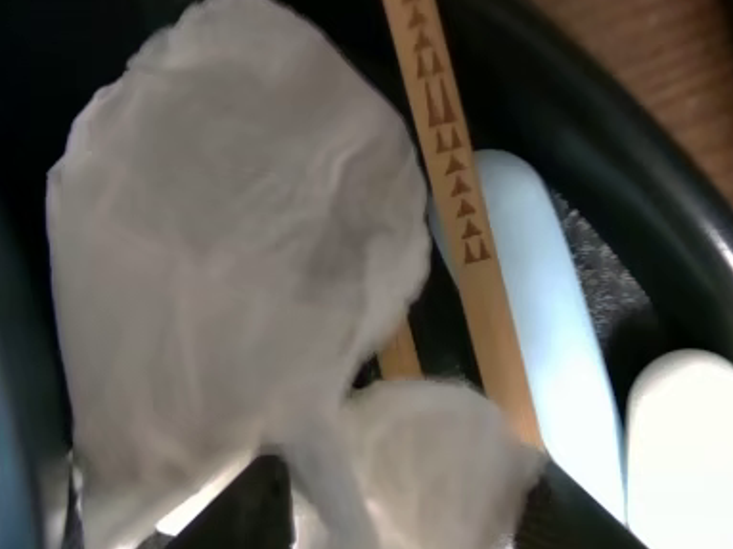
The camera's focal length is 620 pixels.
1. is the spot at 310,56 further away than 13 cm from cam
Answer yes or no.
No.
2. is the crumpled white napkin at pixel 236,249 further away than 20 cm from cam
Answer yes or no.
No.
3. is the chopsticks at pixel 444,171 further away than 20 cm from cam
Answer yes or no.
No.
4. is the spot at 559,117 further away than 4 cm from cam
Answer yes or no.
Yes.
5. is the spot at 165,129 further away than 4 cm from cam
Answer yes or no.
Yes.
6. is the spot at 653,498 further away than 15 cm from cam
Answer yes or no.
No.
